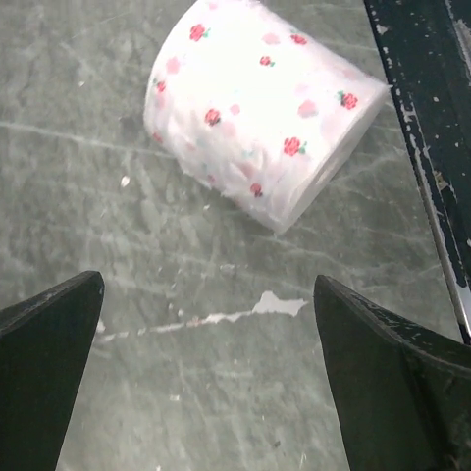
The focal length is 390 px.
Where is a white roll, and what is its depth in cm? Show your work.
Location: (260, 113)
Edge pixels: (201, 182), (301, 31)
Apparent span = √((301 − 201)² + (182 − 31)²) = 181 px
Real span ≈ 10.6 cm
Depth = focal length × real span / apparent span = 390 × 10.6 / 181 = 22.8 cm
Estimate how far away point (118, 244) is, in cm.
29.2
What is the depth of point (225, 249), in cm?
28.8
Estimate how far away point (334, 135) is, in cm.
19.4
